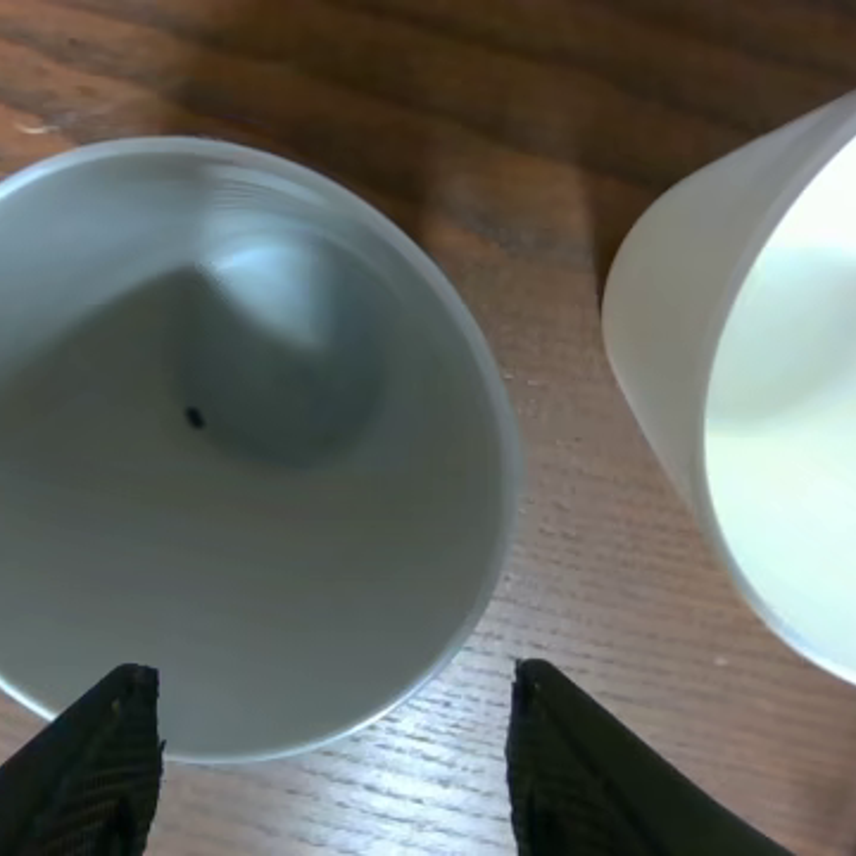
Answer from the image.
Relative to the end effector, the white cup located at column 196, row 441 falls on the left.
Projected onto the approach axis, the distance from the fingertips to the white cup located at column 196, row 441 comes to 8 cm.
